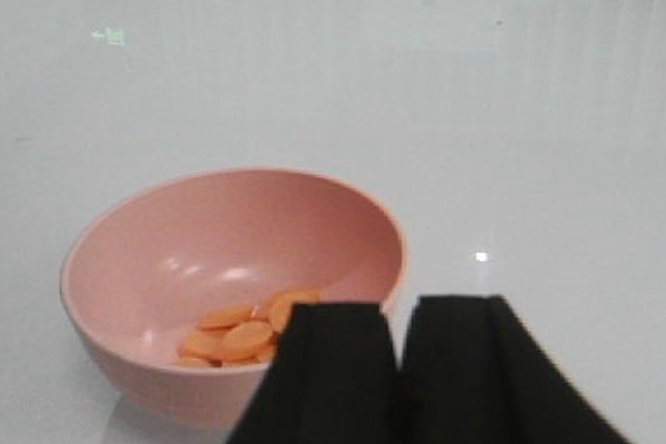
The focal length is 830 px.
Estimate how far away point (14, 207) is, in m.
0.46
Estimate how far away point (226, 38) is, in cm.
68.5
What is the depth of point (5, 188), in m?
0.48
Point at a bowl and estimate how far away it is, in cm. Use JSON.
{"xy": [200, 243], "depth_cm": 38.7}
